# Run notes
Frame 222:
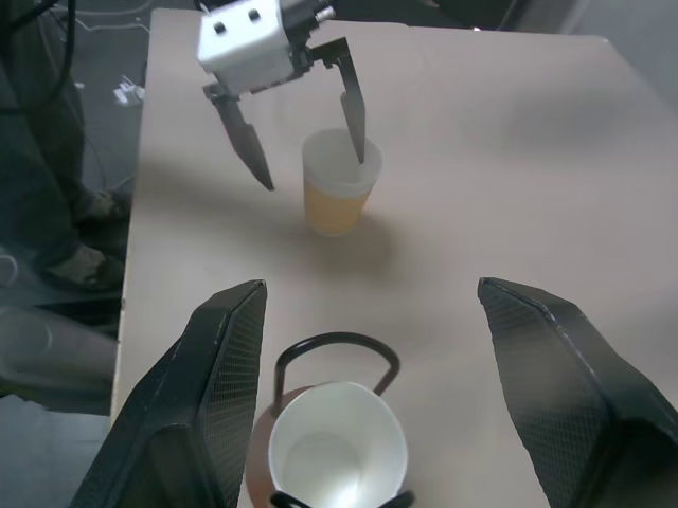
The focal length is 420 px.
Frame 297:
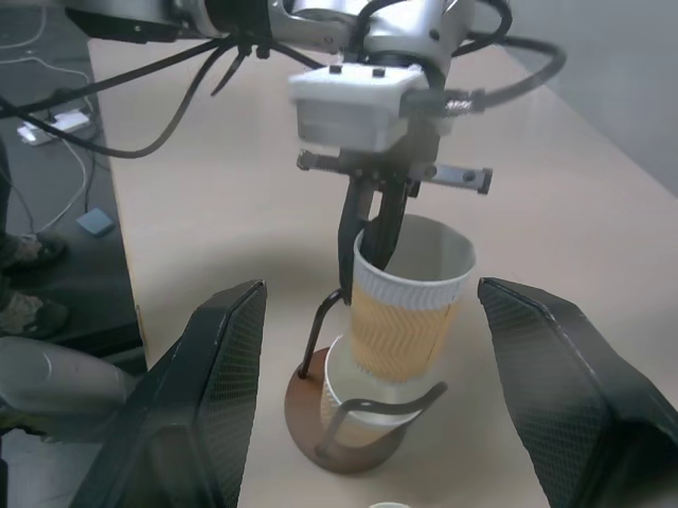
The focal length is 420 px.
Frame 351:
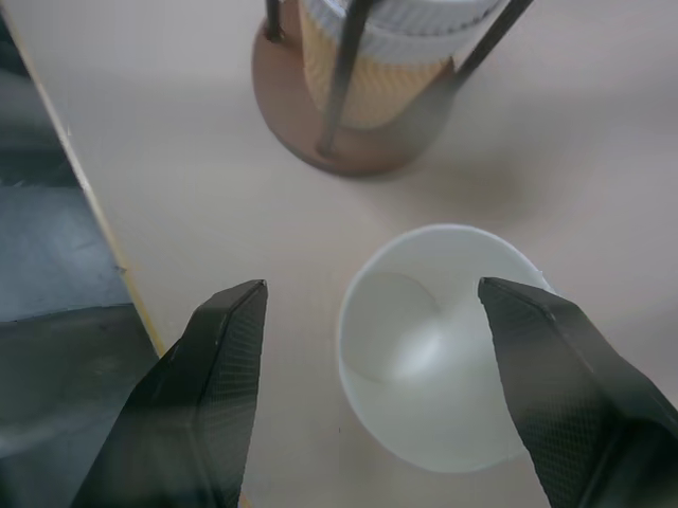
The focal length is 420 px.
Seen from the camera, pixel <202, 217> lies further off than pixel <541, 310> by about 135 mm.
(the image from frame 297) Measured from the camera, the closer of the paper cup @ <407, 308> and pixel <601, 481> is pixel <601, 481>.
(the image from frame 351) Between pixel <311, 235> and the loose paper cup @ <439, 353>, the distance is 88 mm.
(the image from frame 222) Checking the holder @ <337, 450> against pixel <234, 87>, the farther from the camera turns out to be the holder @ <337, 450>.
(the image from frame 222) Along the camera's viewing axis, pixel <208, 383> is 64 mm out.
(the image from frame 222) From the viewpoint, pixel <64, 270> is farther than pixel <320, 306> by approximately 674 mm.
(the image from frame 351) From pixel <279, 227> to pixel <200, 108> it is 74 mm.
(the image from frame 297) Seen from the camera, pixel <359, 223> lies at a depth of 243 mm.
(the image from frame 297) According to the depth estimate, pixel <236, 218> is 453 mm from the camera.
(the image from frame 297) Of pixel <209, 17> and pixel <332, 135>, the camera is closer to pixel <332, 135>.
